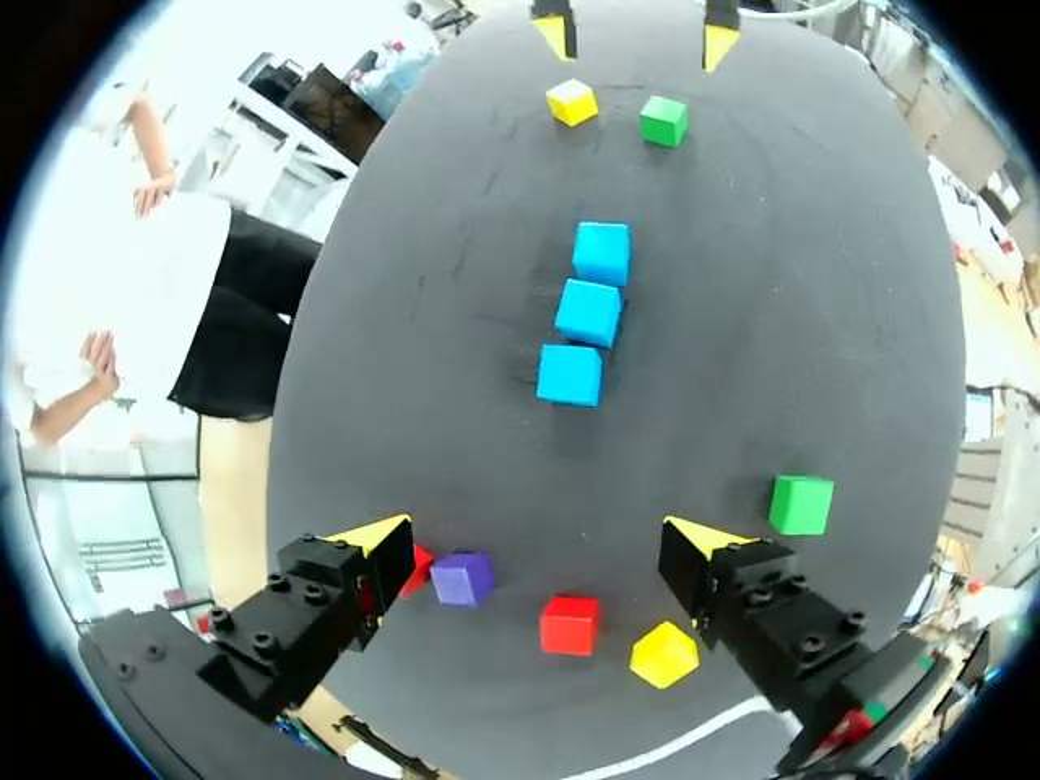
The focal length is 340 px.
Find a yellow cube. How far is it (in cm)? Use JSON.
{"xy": [667, 657], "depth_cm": 15.0}
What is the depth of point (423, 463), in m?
0.245
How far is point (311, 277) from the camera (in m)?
0.317
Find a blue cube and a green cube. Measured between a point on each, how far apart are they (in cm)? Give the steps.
Blue cube: at (569, 369), depth ≈ 18.7 cm
Green cube: at (800, 507), depth ≈ 13.8 cm
Offset across the image ≈ 14.7 cm
Depth offset = 18.7 - 13.8 = 4.9 cm
Distance = sqrt(offset across the image^2 + depth offset^2) = sqrt(14.7^2 + 4.9^2) = 15.5 cm
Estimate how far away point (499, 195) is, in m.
0.247
